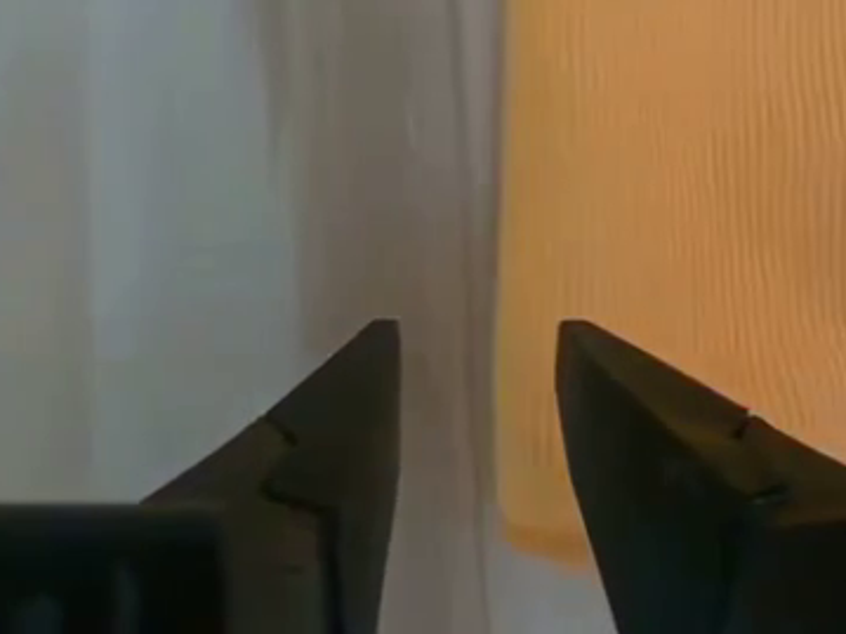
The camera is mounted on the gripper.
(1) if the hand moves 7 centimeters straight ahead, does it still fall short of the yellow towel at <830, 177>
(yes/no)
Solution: No
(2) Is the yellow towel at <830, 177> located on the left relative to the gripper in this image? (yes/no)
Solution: No
